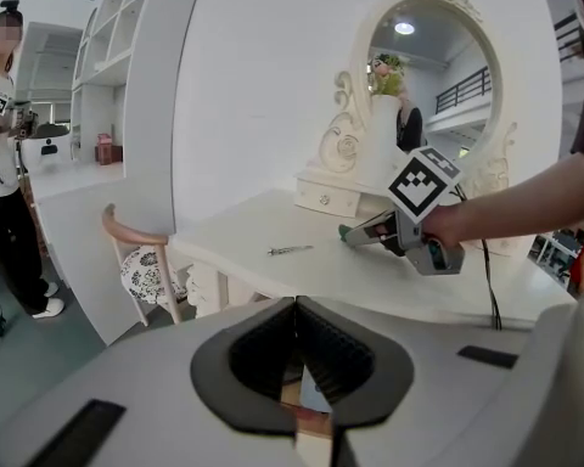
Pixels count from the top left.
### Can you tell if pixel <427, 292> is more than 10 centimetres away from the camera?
Yes.

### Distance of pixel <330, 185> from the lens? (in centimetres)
Roughly 45.1 centimetres.

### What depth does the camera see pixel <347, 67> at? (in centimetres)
Roughly 41.1 centimetres.

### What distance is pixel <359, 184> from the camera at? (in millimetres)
Roughly 455 millimetres.

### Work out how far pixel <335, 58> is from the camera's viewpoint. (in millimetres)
Roughly 412 millimetres.

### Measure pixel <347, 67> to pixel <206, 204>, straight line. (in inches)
Roughly 30.7 inches.

